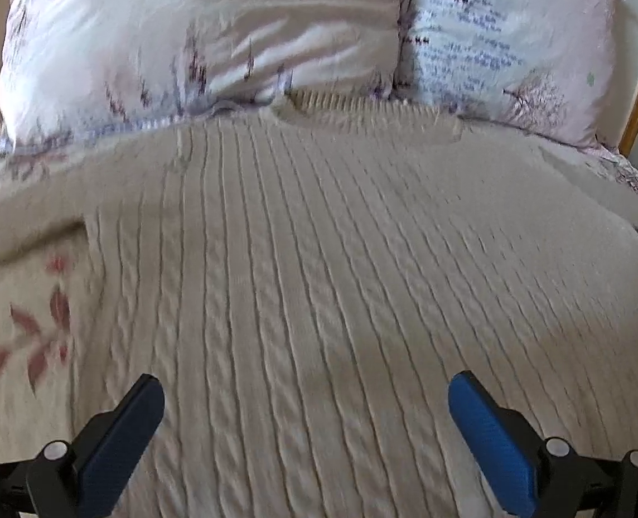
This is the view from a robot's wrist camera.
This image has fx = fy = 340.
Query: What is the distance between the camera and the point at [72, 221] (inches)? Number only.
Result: 7.6
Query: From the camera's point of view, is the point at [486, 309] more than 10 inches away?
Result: No.
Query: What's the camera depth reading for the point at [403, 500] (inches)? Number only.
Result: 4.1
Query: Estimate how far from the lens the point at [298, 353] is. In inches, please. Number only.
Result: 5.9
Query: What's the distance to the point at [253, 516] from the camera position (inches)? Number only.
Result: 3.8
